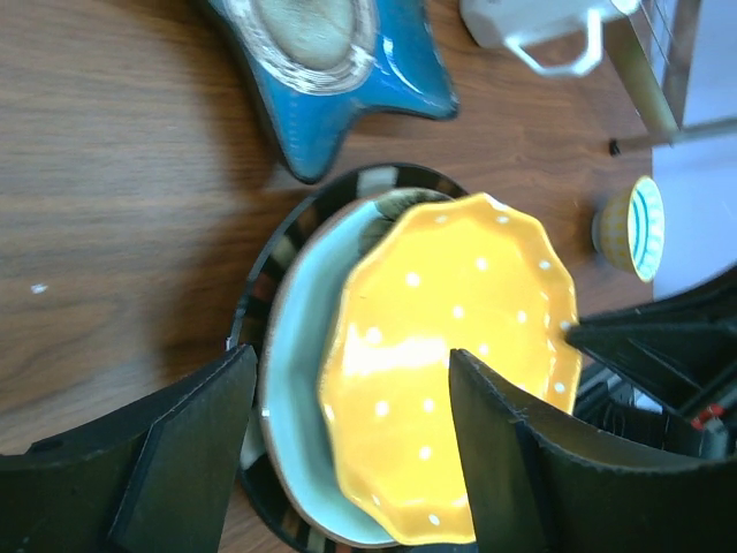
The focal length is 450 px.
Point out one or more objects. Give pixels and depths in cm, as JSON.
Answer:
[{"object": "orange plate", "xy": [433, 317], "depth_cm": 25.4}, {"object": "black-rimmed plate", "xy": [255, 302], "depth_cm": 19.7}, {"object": "pale green plate", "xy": [302, 380], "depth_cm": 20.4}]

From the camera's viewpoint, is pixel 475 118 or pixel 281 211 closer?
pixel 281 211

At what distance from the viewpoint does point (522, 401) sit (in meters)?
0.097

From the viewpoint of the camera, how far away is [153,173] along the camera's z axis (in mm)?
214

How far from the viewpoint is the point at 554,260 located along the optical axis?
0.286 m

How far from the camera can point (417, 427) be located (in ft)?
0.817

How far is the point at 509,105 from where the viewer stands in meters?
0.418

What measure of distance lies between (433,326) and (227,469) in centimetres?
15.5

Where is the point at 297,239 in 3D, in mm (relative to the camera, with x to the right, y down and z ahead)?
(-37, -19, 210)

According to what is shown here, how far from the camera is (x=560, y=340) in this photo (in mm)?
303

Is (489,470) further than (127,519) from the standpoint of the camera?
Yes

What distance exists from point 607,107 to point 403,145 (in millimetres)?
392

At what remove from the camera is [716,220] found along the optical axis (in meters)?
0.689

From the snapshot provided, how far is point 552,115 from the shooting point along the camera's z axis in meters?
0.475

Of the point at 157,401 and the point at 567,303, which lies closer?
the point at 157,401

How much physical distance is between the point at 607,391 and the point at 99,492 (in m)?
0.642

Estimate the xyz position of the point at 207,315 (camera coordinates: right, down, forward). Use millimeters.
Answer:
(-88, 18, 235)

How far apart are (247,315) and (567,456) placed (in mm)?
156
